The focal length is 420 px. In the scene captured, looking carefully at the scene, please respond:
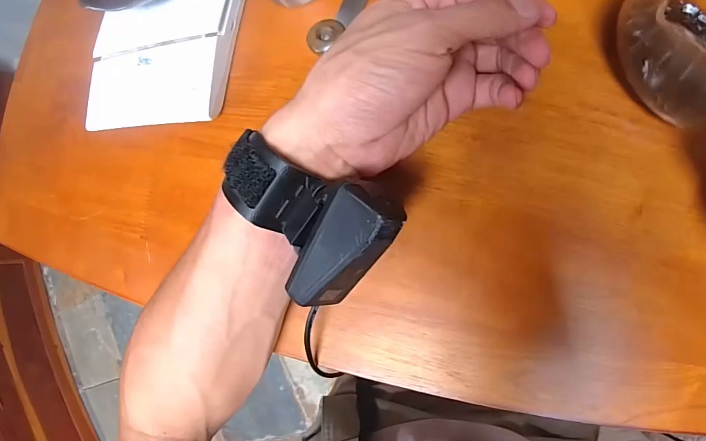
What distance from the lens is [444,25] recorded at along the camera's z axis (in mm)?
161

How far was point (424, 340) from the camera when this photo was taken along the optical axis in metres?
0.236

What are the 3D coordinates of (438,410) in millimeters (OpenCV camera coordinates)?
(84, 188, 377)

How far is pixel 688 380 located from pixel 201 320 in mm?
300

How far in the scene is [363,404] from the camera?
43.4 cm

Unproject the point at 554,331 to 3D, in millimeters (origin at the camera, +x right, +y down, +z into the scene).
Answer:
(117, 63, 216)

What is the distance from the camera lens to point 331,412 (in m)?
0.441

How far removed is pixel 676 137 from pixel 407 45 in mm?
181

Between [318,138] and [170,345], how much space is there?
137 millimetres

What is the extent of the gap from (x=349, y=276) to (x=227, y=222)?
0.220ft

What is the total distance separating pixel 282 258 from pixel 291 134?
0.066 metres

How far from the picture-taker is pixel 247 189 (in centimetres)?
19.3

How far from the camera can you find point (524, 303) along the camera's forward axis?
0.727 feet

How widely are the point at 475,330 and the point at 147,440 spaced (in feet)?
0.709

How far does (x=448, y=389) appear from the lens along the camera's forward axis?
0.232m

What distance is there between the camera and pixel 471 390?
229mm

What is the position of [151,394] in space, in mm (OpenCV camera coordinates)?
(-121, 99, 209)

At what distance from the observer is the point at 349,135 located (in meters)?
0.187
